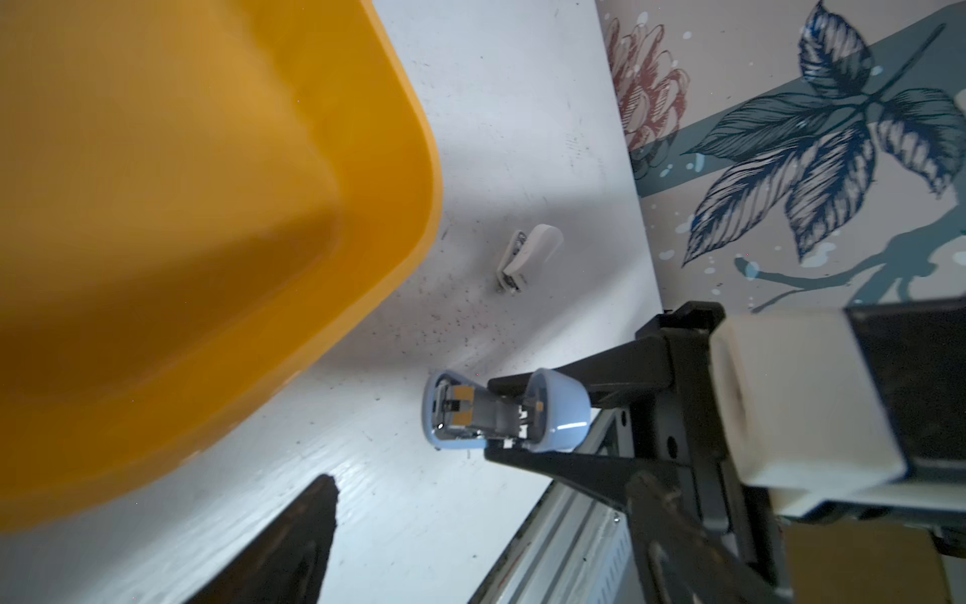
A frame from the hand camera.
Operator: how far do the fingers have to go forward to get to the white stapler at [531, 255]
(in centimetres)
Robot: 18.1 cm
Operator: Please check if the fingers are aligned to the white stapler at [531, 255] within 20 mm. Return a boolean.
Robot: false
